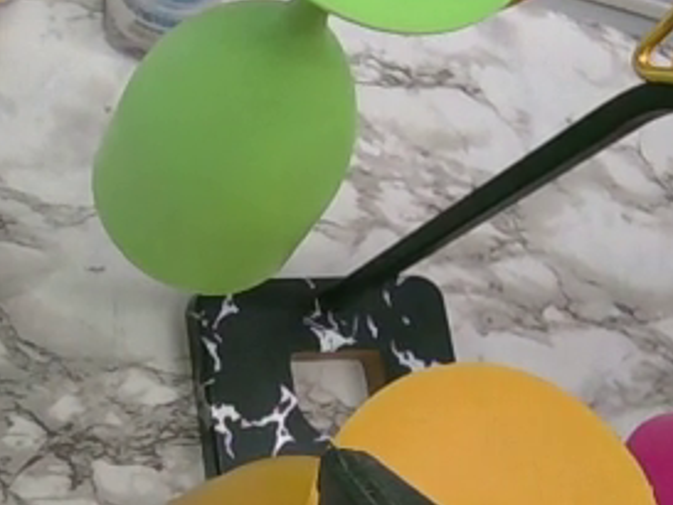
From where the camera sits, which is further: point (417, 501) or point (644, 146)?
point (644, 146)

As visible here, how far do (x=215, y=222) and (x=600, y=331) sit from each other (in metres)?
0.35

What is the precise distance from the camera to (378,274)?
449mm

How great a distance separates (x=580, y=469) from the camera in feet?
0.65

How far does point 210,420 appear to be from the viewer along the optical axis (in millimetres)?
450

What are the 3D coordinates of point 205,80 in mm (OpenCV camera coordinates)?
(-38, -50, 283)

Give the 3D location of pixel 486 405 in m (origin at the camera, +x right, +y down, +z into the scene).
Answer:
(0.029, 0.030, 0.196)

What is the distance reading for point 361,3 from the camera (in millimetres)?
211

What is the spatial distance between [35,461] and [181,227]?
172 millimetres

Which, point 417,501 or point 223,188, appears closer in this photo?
point 417,501

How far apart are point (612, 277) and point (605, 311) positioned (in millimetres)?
24

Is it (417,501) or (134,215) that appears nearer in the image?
(417,501)

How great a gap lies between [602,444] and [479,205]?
0.19 meters

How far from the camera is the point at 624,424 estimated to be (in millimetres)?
578

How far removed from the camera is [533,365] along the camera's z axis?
564 mm

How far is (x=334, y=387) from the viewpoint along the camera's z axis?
490 millimetres

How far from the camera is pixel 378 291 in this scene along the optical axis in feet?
1.69

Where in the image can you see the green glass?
[223,163]
